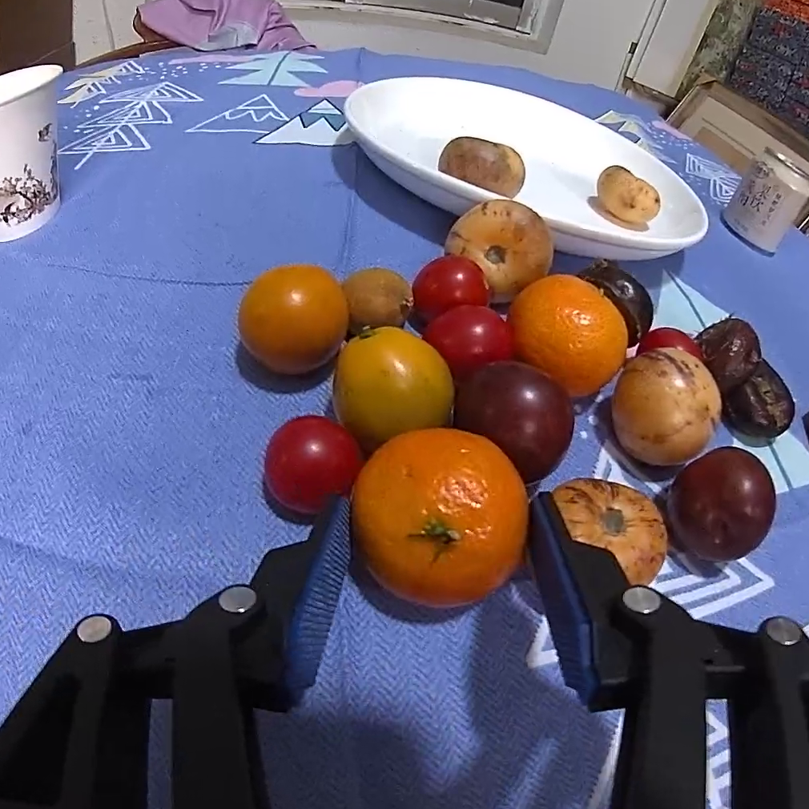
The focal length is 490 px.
Input: From the camera's view, does putting your hand on the left side of the small red tomato at (314, 456) and pushing move the small red tomato at (314, 456) toward the orange at (438, 500)?
Output: yes
Input: If crop_x is updated from the orange at (438, 500)'s center x to the small red tomato at (314, 456)'s center x, does the crop move toward the right or left?
Output: left
